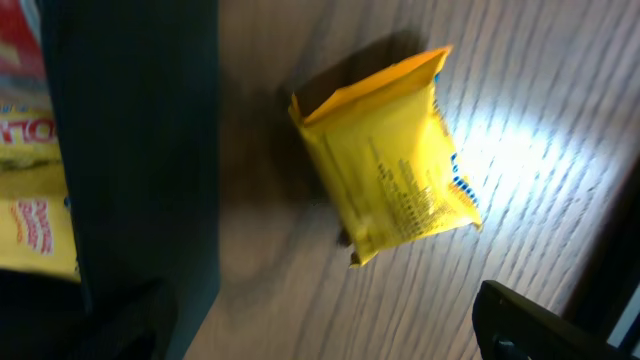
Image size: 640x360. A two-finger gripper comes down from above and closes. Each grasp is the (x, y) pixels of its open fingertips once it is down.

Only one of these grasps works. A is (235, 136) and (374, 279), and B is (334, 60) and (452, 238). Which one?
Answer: B

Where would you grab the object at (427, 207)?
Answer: [[301, 192], [481, 135]]

